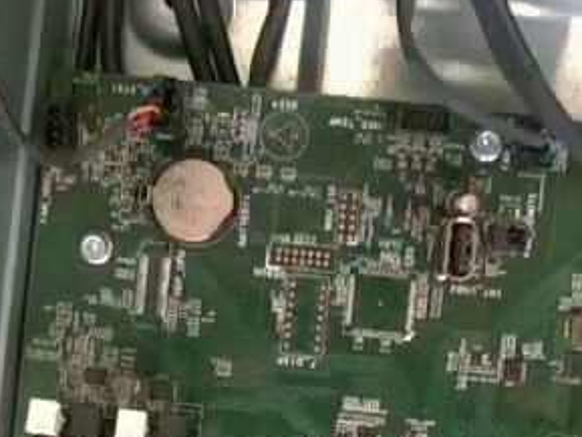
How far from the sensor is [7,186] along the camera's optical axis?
0.192 meters

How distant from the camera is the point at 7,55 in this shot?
0.185 m

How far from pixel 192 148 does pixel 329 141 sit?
34 mm

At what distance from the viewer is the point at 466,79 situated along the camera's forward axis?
0.213 m

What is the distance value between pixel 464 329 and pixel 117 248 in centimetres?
8.9

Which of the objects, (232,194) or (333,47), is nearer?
(232,194)

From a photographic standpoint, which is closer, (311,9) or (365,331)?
(365,331)

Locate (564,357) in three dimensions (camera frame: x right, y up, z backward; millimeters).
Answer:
(68, -35, -194)

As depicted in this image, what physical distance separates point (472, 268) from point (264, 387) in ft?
0.193

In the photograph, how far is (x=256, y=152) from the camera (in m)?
0.202

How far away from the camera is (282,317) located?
199mm

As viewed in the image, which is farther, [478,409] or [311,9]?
[311,9]

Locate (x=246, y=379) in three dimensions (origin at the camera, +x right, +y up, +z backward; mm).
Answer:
(-11, -40, -198)

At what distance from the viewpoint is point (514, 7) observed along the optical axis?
8.41 inches

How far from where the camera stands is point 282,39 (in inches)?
8.56

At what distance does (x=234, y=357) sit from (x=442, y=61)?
9.5 centimetres

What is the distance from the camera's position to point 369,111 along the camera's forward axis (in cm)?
20.1

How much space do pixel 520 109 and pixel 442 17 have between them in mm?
33

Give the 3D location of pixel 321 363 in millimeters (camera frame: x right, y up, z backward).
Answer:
(8, -36, -198)

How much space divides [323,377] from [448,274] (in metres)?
0.041

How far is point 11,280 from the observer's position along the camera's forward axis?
0.644 feet
